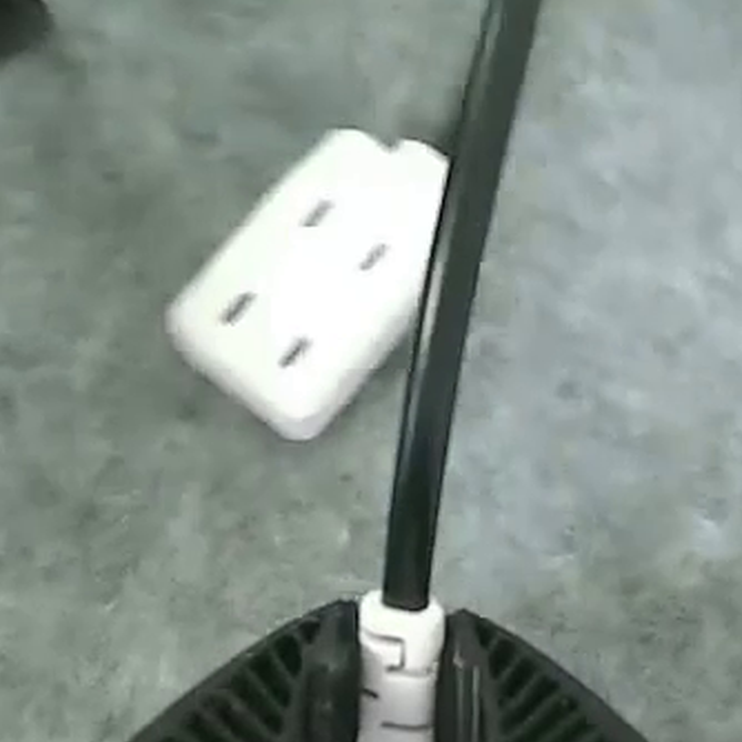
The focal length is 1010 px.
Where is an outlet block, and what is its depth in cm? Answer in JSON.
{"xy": [309, 307], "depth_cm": 18.0}
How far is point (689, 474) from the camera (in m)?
0.198
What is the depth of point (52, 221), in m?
0.192
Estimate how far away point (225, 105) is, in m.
0.196
